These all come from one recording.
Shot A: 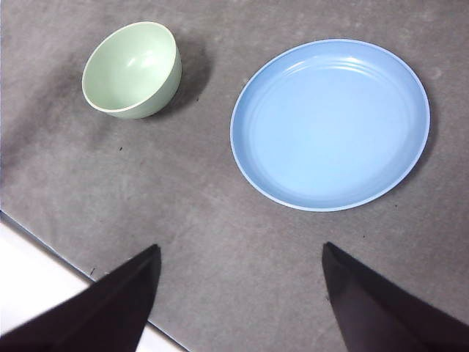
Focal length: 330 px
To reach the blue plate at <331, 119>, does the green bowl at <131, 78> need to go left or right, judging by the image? right
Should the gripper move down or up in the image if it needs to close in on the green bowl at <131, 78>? up
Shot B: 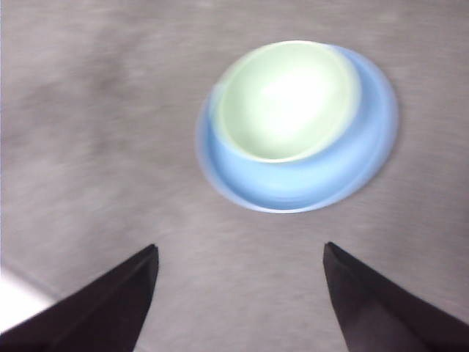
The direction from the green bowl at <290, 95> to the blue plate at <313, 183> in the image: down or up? down
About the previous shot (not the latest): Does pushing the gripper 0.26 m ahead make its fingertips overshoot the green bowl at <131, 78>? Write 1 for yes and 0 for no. 0
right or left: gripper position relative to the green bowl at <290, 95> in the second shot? left
